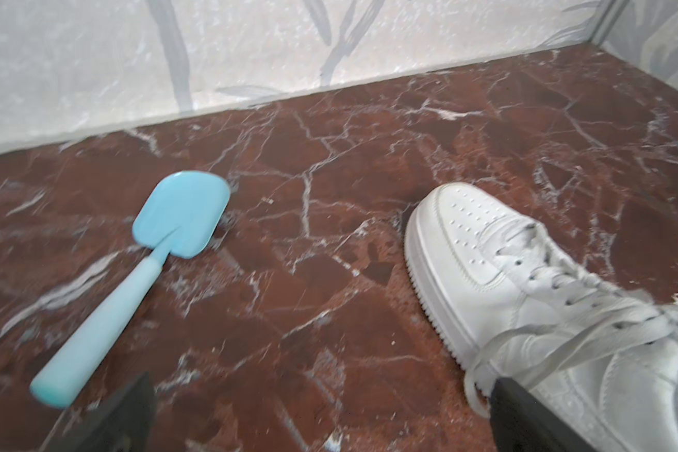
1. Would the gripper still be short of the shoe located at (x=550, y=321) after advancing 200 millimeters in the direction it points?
no
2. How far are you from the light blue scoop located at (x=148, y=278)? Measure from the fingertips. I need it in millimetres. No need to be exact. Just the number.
223
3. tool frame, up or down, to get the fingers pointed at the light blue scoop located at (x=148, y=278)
down
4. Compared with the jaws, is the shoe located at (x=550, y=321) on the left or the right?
right
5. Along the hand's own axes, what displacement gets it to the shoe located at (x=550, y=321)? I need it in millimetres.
138 to the right; 63 down; 90 forward
